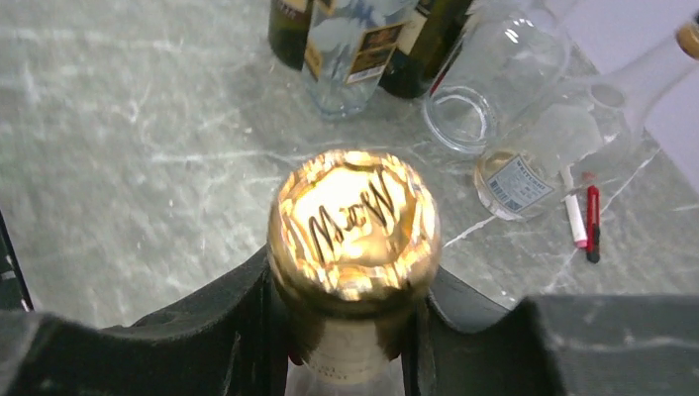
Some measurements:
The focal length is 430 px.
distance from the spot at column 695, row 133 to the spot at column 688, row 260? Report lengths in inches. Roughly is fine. Roughly 6 inches.
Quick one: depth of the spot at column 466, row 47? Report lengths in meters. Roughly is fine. Roughly 0.39 meters from the viewpoint.
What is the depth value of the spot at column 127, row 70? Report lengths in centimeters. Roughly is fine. Close to 43 centimeters.
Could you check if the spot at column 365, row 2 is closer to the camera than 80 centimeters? yep
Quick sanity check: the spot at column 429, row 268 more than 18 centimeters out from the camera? nope
